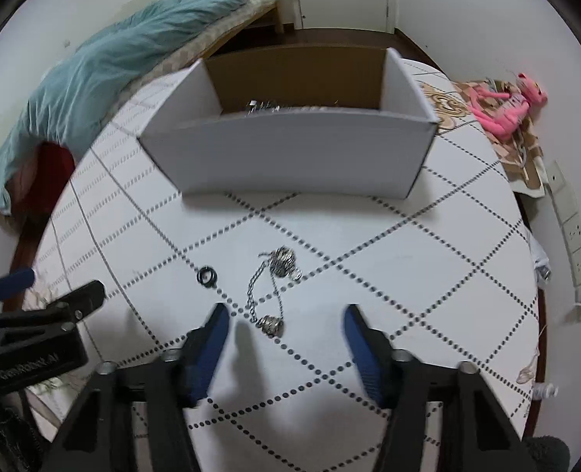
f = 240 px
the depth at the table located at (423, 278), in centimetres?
13.1 cm

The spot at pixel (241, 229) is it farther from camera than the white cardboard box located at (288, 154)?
yes

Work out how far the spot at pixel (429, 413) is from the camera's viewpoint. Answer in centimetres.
9.3 cm

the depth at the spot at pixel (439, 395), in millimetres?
57 mm

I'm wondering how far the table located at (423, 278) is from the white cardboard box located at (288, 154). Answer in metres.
0.112 m

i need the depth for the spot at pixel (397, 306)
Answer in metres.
0.127 m

